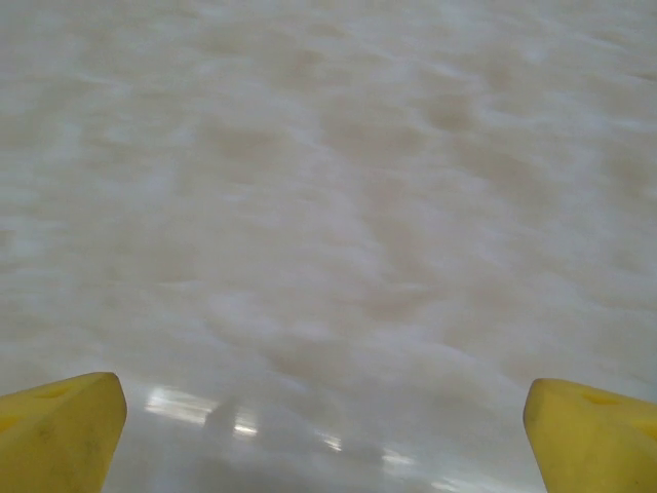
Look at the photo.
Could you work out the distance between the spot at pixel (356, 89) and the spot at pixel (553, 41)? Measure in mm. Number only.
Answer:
177
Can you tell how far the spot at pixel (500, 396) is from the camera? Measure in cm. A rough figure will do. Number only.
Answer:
22
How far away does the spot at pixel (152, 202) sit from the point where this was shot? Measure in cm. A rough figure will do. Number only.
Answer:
24
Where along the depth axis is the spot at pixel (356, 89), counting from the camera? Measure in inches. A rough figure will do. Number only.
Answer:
11
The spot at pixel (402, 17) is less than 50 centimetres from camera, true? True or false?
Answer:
True
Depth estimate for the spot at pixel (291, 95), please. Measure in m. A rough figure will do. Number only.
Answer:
0.28
